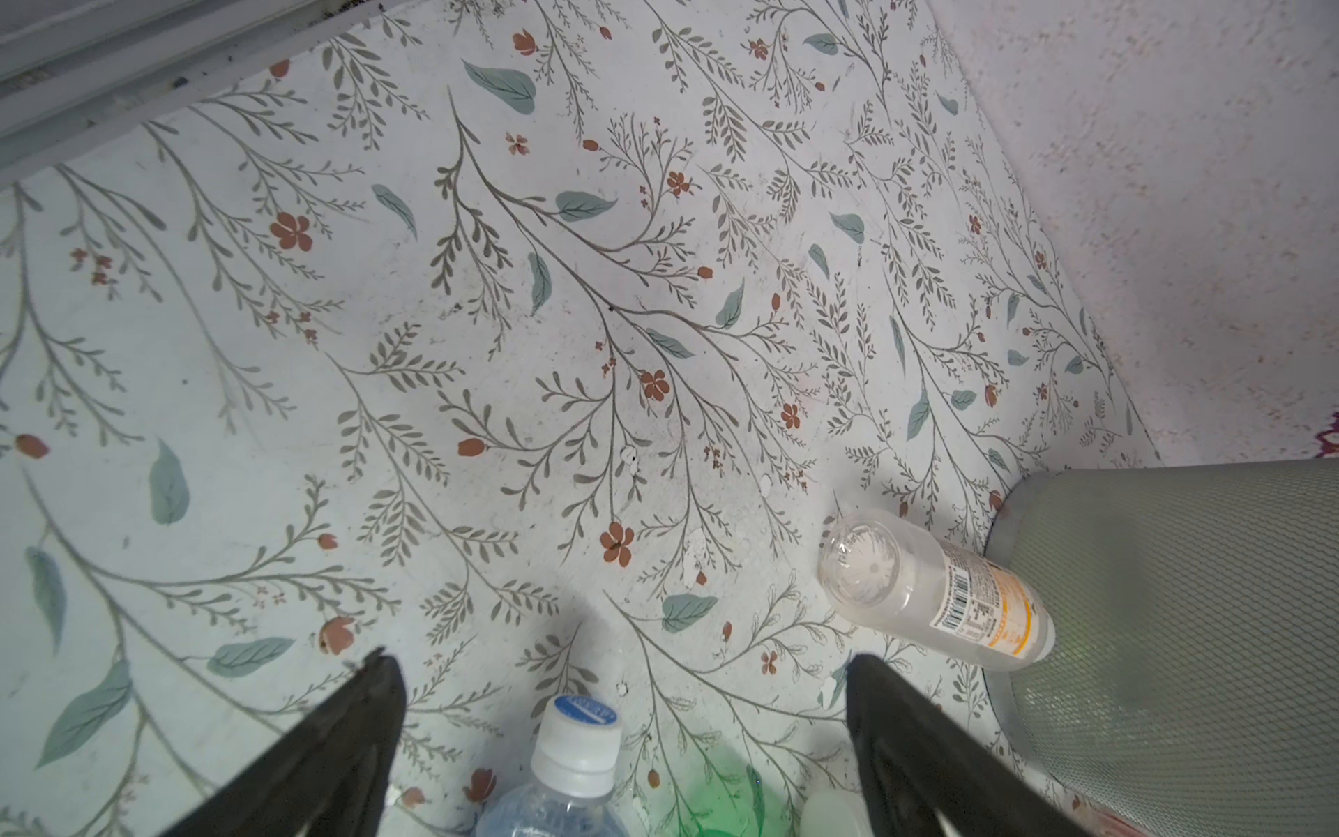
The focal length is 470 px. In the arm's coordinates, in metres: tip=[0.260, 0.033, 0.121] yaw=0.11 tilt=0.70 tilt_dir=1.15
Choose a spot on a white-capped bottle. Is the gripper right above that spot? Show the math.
White-capped bottle: at (576, 731)
Going straight down, the gripper lands at: (516, 574)
Gap right in the picture ≈ 0.014 m
Gap up in the picture ≈ -0.043 m
Picture right, in the arm's axes = (cos(yaw), sin(yaw)) = (cos(0.11), sin(0.11)) = (0.994, 0.110)
Picture up, in the arm's axes = (-sin(yaw), cos(yaw)) = (-0.110, 0.994)
Move = gap right · picture right + gap up · picture up = 0.014 · (0.994, 0.110) + (-0.043) · (-0.110, 0.994) = (0.019, -0.041) m
New position = tip + move = (0.260, 0.033) + (0.019, -0.041) = (0.279, -0.008) m
Length of the move = √(0.019² + (-0.041)²) = 0.045 m
Lined up (within 0.02 m)? 0.045 ≥ 0.02, so no
